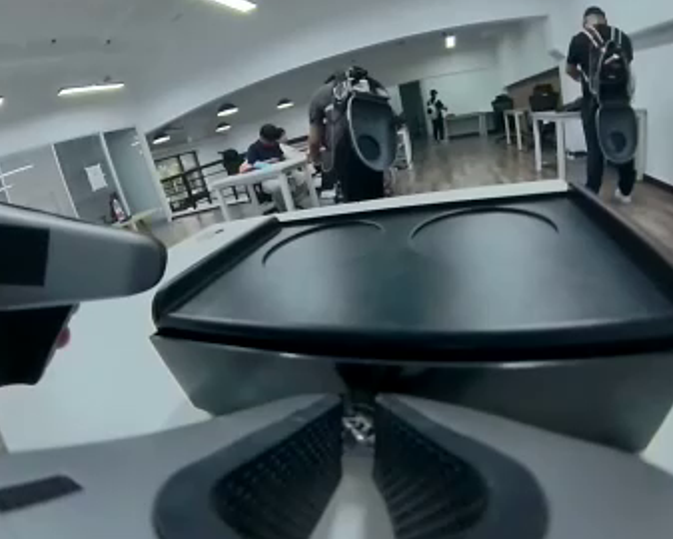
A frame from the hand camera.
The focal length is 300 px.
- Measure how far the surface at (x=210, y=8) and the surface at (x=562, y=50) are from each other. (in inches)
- 200.7 in
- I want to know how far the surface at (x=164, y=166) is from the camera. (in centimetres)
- 521.8 cm
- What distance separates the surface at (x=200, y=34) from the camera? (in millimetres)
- 3871 mm
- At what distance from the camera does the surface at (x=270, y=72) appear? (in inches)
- 161.1 in
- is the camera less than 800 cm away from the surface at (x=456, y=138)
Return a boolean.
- true
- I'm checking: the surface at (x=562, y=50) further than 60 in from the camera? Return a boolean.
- true
